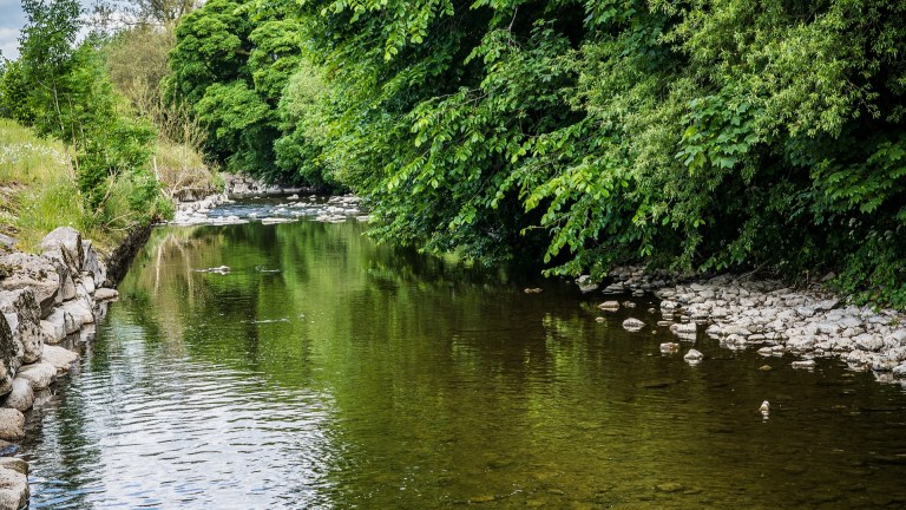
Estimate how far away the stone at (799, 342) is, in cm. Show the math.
Opposite edges: (786, 342), (815, 342)
Real span ≈ 39.2 cm
Span in the image = 815 − 786 = 29 px
Focal length ≈ 890 px
Distance = focal length × real span ÷ span in the image = 890 × 39.2 ÷ 29 = 1203.0 cm
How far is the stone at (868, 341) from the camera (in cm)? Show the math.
Opposite edges: (853, 341), (884, 342)
Real span ≈ 39.5 cm
Span in the image = √((884 − 853)² + (342 − 341)²) = 31 px
Distance = focal length × real span ÷ span in the image = 890 × 39.5 ÷ 31 = 1134.0 cm
